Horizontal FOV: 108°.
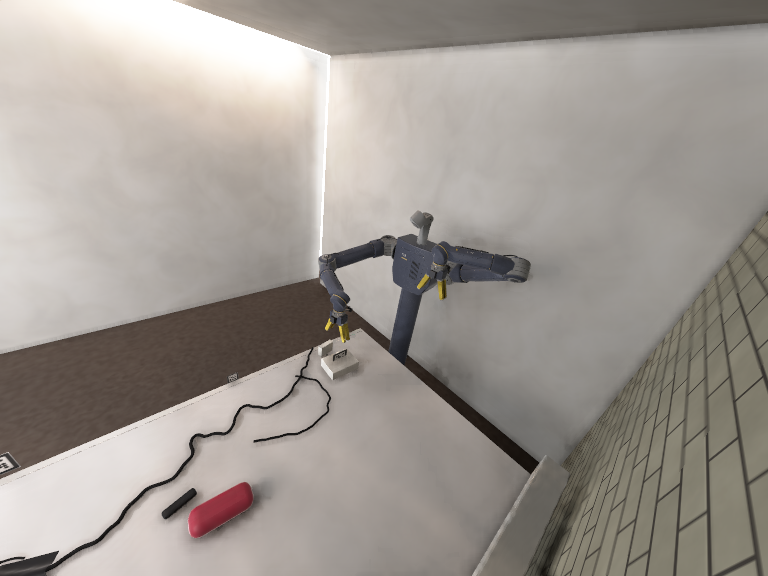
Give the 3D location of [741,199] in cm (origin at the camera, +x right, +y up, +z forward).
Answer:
(144.5, 35.8, 113.7)

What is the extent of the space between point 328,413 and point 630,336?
5.343ft

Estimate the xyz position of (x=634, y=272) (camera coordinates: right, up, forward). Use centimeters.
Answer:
(127.5, 7.9, 143.2)

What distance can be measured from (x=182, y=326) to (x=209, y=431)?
2.000 m

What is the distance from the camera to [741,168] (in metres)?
1.119

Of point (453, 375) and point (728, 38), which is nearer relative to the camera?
point (728, 38)

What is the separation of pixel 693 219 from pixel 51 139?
3.725m

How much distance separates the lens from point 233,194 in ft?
9.135

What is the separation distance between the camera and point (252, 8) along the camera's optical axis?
1.761m

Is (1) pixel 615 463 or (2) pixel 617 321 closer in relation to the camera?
(1) pixel 615 463

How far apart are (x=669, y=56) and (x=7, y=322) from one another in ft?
14.276

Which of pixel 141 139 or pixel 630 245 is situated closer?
pixel 630 245

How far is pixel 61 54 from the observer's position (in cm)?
176.8

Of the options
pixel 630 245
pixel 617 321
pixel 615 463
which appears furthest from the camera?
pixel 617 321

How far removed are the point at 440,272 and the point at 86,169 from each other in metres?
2.664

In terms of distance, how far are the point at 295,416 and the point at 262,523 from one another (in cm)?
40.7

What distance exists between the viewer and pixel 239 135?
2596 mm

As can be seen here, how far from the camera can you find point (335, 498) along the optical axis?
3.423 feet

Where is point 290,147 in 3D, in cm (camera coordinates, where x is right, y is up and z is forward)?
(-98.0, 147.3, 294.7)

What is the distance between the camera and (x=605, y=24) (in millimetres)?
1211

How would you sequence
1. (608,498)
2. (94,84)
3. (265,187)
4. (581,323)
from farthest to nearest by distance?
(265,187)
(94,84)
(581,323)
(608,498)

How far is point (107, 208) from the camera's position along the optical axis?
2.223m

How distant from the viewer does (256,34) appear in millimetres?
2356
